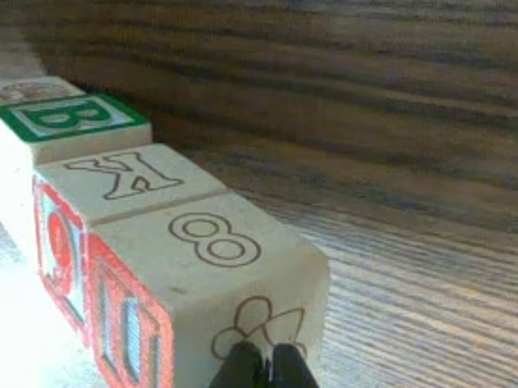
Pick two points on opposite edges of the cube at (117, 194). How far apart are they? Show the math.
Real span: about 3.8 cm
Edges: (41, 278), (163, 145)
Span in the image = sqrt((163 - 41)^2 + (278 - 145)^2) = 180 px
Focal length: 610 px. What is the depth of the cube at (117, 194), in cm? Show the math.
Depth = focal length * real span / span in the image = 610 * 3.8 / 180 = 12.9 cm
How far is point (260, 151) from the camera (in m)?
0.145
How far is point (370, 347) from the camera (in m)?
0.138
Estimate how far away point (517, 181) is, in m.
0.108
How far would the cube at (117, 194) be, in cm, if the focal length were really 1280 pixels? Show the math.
Depth = focal length * real span / span in the image = 1280 * 3.8 / 180 = 27.0 cm
